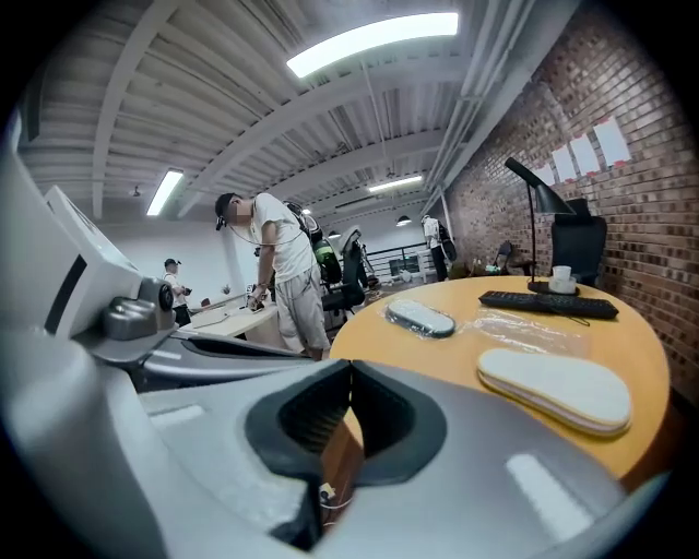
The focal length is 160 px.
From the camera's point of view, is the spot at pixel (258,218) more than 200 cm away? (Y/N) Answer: N
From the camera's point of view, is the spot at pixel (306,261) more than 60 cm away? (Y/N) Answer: Y
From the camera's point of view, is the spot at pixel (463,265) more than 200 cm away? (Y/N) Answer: Y
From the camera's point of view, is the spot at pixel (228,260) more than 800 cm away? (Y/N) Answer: N
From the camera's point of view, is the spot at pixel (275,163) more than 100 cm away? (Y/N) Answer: Y
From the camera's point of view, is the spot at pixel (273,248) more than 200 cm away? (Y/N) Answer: N
